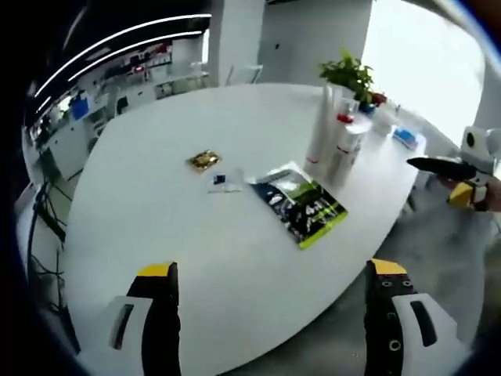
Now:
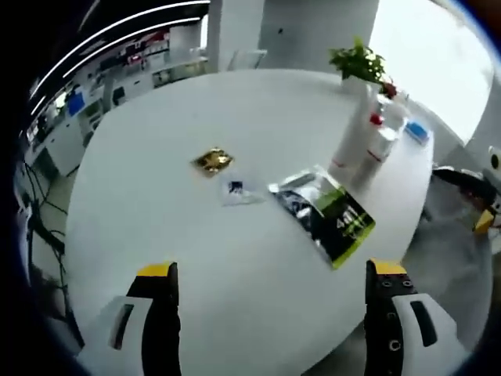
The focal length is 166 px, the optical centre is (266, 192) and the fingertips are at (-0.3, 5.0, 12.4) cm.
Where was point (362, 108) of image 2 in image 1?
[327, 107]
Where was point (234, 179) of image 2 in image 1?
[219, 174]
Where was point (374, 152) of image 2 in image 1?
[342, 146]
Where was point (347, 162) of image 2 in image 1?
[319, 158]
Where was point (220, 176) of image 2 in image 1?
[208, 172]
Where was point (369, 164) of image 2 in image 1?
[339, 157]
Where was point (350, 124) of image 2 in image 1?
[317, 123]
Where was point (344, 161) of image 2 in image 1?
[316, 158]
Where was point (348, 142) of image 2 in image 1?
[318, 139]
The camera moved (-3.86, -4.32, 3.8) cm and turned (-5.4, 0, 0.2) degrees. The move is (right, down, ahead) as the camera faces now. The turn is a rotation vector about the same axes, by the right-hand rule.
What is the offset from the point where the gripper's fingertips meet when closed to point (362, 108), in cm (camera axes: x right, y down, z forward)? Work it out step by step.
In image 1: (327, 107)
Lens distortion: too large to triangulate
Depth by eye ≈ 18.2 cm
Right of the camera ≈ 13.5 cm
Down from the camera ≈ -11.8 cm
From the fingertips = (right, down, depth) - fingertips = (13.5, -11.8, 18.2) - (-0.3, 5.0, 12.4) = (13.8, -16.8, 5.8) cm
Between the fingers? no
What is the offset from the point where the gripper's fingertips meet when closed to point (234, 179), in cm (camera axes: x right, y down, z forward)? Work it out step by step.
In image 1: (219, 174)
Lens distortion: small
Corrected for the turn = (219, 174) rotated by (5.4, 0, -0.2) degrees = (218, 158)
Parallax in y = 158 - 179 = -21 px
Pixels from centre = 158 - 192 = -34 px
Depth = (focal length * move down - pixels from centre * move ahead) / parallax = (166 * (-4.32) - (-34) * 3.8) / (-21) = (-717.12 - (-129.2)) / (-21) = -587.92 / (-21) = 28.0 cm
Right of the camera = (x - centre x) * depth / focal length = (234 - 266) * 28.0 / 166 = -5.4 cm
Down from the camera = (y - centre y) * depth / focal length = (179 - 192) * 28.0 / 166 = -2.2 cm
From the fingertips = (right, down, depth) - fingertips = (-5.4, -2.2, 28.0) - (-0.3, 5.0, 12.4) = (-5.1, -7.2, 15.6) cm
Between the fingers? no
